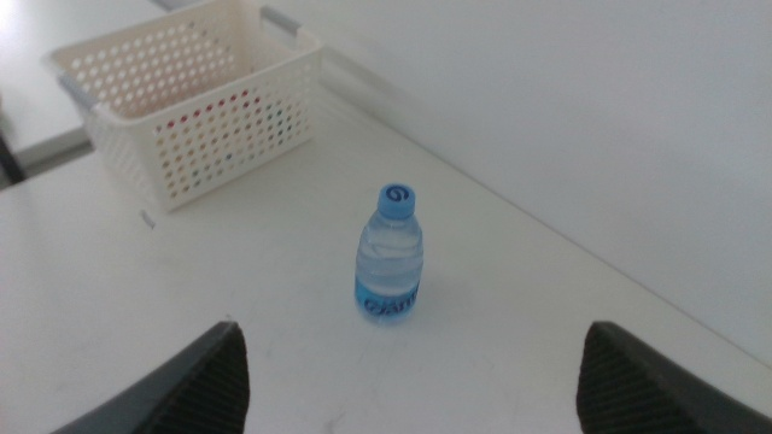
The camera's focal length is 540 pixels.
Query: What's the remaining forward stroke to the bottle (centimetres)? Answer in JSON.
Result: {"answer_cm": 33.2}
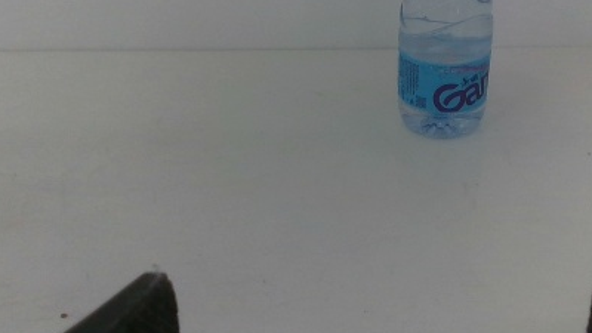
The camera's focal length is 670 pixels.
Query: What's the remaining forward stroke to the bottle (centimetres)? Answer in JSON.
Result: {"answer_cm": 34.1}
